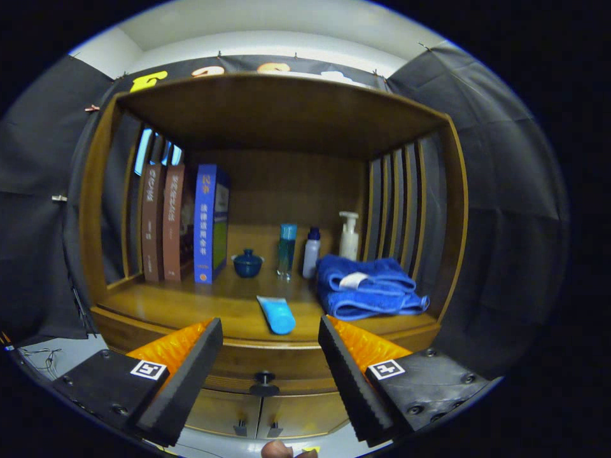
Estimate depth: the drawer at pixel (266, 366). about 17.5 cm
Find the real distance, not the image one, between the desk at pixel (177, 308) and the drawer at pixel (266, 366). about 14.5 cm
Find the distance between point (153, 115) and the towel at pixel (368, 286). about 47.1 cm
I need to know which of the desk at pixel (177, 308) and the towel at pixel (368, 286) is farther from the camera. the towel
